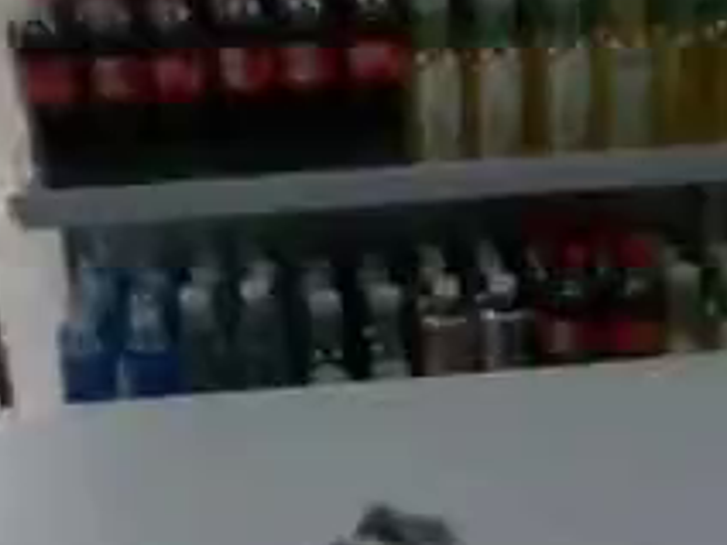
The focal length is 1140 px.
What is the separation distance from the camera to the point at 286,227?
154.0cm

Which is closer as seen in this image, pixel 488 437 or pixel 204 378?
pixel 488 437

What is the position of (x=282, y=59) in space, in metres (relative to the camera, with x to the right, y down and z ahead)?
(-0.088, -0.227, 1.272)

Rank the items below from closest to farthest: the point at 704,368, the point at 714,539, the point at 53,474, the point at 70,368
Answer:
the point at 714,539 → the point at 53,474 → the point at 704,368 → the point at 70,368

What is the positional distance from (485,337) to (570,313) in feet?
0.35

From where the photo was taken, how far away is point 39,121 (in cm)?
128.7

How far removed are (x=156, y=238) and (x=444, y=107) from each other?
453 mm

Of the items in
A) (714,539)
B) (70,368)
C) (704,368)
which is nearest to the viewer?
(714,539)

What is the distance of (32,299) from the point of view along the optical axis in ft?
6.06

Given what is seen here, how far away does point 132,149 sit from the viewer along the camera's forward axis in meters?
1.30

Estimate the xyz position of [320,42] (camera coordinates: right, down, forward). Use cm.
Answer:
(-4.7, -24.6, 127.5)

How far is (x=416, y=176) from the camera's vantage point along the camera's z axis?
1.29 metres

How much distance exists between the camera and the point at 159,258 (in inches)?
59.26

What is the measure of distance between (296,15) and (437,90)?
0.570ft

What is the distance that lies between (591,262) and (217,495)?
3.205 ft

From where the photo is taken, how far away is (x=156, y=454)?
50.8 centimetres

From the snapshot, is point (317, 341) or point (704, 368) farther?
point (317, 341)

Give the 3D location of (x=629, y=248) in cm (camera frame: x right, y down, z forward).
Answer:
(31.6, -2.6, 136.4)

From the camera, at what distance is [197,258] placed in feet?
4.85

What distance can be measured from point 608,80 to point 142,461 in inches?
36.74

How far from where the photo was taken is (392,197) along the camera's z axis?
1.31 meters

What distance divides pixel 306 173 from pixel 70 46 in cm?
28.9

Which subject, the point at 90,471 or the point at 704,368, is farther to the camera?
the point at 704,368
